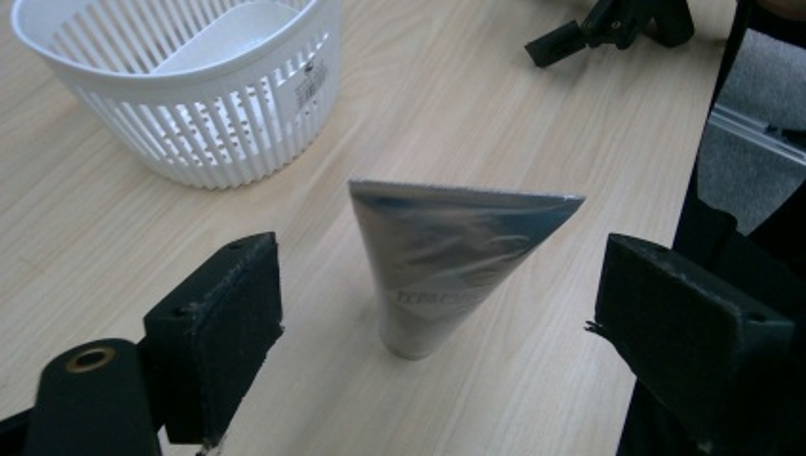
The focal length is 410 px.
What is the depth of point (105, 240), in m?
0.24
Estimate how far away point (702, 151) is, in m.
1.17
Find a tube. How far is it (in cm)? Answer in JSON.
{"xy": [451, 236], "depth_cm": 11.6}
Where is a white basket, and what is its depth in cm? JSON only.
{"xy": [206, 75], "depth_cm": 17.6}
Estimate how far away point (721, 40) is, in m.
0.37
